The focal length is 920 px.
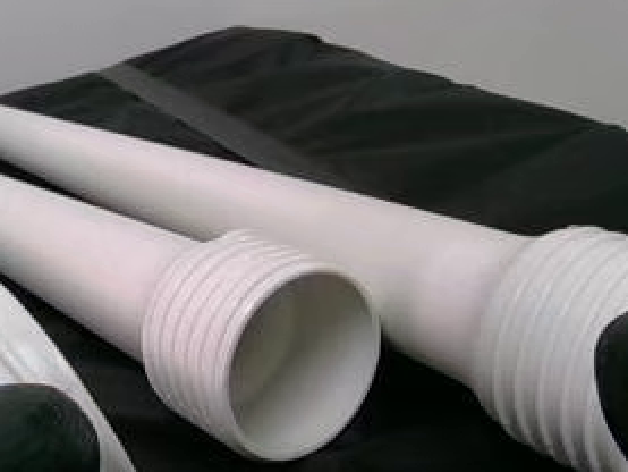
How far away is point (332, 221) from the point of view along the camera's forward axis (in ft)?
0.816

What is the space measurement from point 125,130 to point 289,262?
301 mm

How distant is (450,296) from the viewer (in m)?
0.208

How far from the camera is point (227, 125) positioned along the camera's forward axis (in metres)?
0.474

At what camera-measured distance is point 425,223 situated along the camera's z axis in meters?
0.231

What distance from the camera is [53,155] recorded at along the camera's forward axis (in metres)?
0.388

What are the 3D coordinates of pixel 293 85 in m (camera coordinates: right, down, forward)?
(-0.012, -0.084, 0.522)

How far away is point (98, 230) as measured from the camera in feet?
0.854

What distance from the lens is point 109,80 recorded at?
21.62 inches

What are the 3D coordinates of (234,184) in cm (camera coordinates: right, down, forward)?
(-2.6, -1.6, 29.6)

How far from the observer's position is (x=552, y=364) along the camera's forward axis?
0.178 metres

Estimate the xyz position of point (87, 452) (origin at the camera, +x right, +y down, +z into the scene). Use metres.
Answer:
(-0.024, 0.023, 0.096)

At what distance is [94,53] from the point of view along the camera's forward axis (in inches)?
21.69
